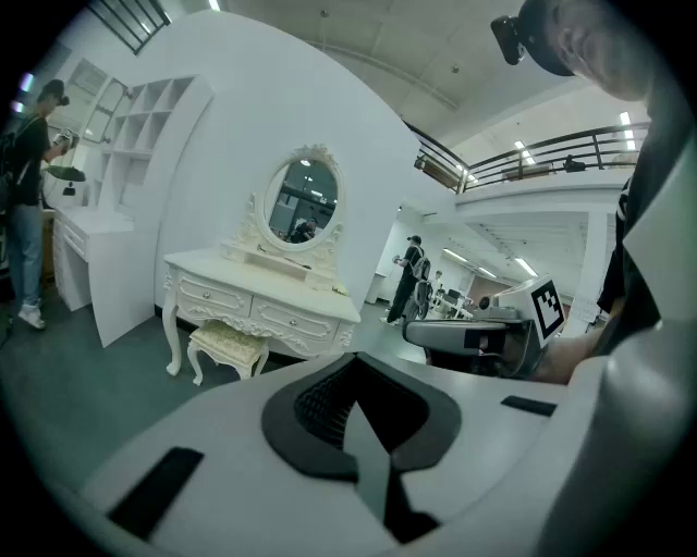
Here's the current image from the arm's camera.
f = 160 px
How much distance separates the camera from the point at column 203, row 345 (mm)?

around 610 millimeters

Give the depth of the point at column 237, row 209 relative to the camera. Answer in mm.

around 952 millimeters

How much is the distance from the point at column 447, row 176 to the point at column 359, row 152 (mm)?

around 3234 millimeters

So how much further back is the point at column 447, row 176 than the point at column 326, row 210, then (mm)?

around 1993 millimeters

